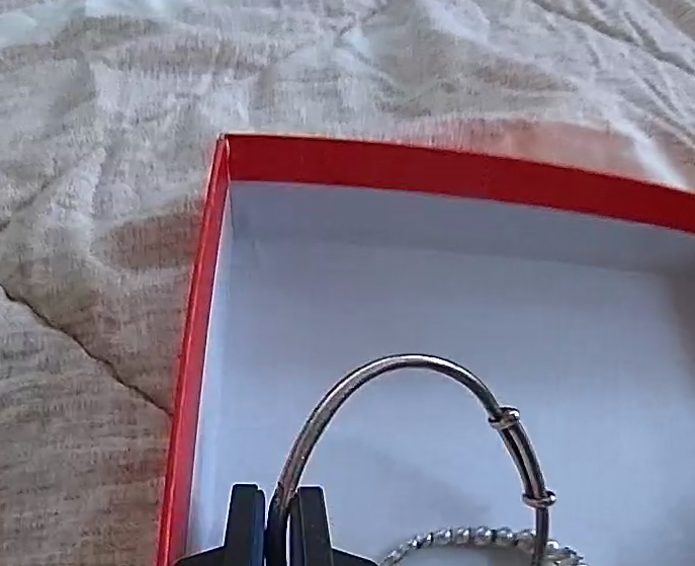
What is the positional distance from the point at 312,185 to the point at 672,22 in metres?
0.29

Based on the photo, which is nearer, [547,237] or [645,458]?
[645,458]

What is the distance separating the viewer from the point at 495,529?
0.456 ft

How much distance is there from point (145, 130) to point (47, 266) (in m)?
0.07

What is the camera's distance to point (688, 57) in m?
0.30

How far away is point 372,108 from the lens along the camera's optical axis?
0.764 ft

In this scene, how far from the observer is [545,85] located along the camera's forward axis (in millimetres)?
226

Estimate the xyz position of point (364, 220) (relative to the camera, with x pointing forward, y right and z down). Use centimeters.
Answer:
(17.7, 0.5, -1.8)

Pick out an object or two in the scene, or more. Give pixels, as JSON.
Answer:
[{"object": "thin silver wire bangle", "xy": [504, 415]}]

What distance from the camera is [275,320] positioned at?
167 millimetres

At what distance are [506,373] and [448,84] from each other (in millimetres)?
121

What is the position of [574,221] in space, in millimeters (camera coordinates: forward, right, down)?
(182, 70, -20)

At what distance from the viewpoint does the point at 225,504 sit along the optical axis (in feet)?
0.44

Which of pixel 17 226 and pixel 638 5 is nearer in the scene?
pixel 17 226

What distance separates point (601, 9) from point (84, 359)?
0.33 m

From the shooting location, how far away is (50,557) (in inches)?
4.76

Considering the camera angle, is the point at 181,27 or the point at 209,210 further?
the point at 181,27

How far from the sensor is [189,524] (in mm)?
114
